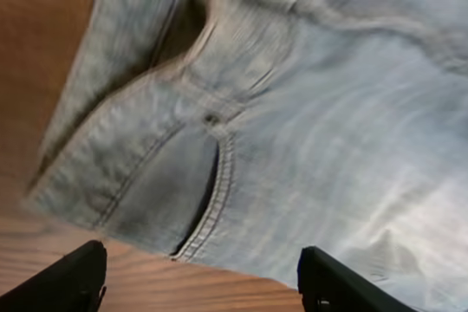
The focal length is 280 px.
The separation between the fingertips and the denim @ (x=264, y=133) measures 0.126 metres.
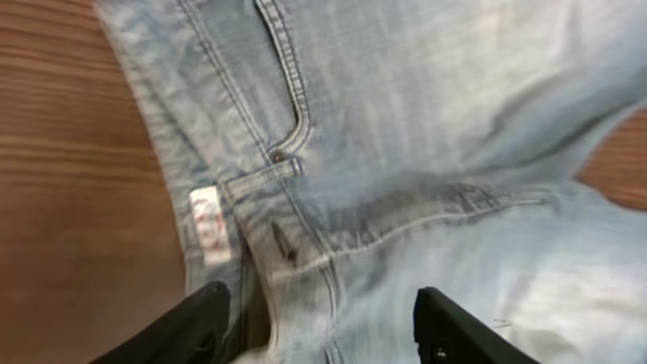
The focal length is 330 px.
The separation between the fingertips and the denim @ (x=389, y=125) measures 0.191 metres.
